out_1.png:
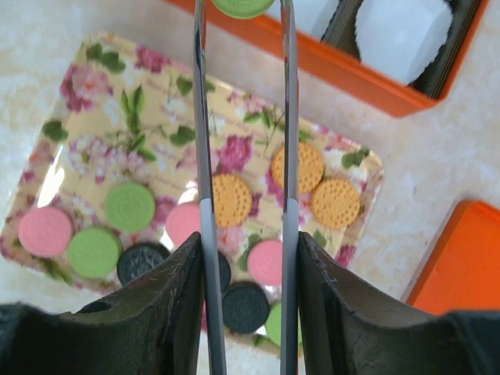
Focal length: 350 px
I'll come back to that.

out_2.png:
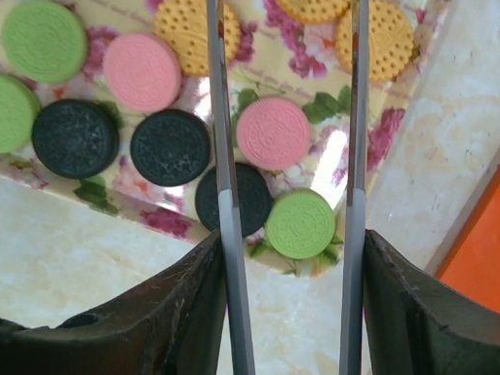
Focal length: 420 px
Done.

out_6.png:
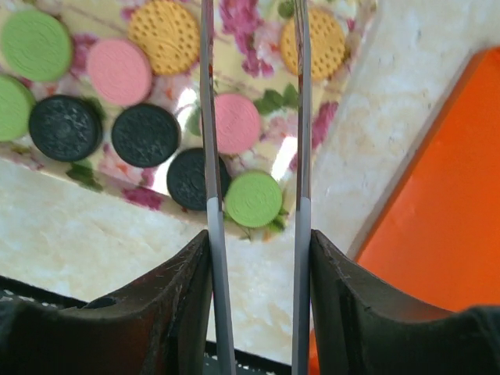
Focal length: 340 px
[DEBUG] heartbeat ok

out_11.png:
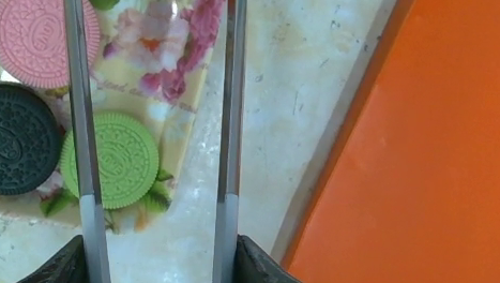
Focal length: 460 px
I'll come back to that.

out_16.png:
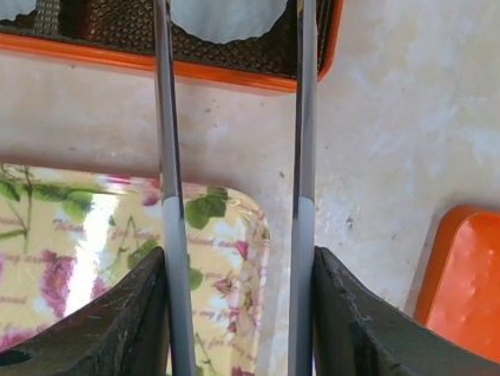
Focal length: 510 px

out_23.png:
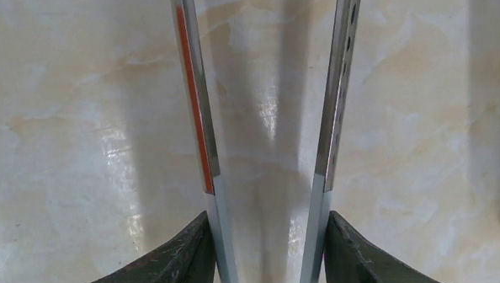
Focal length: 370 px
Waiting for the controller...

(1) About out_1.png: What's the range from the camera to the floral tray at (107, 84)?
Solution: 314 mm
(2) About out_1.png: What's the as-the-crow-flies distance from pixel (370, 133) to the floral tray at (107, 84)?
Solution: 252 mm
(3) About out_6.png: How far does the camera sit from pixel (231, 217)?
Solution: 267 mm
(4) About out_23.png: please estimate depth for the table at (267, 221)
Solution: 158 mm
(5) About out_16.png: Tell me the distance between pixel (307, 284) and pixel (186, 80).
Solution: 144 mm
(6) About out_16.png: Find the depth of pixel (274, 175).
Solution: 256 mm
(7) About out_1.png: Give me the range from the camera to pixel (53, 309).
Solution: 314 mm
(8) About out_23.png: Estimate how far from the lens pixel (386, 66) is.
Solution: 152 mm
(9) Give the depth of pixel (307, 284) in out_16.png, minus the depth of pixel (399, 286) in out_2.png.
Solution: 39 mm
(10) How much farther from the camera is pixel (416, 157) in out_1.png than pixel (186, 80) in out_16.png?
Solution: 104 mm
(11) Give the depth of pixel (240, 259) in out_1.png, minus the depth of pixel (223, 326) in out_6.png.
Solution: 205 mm
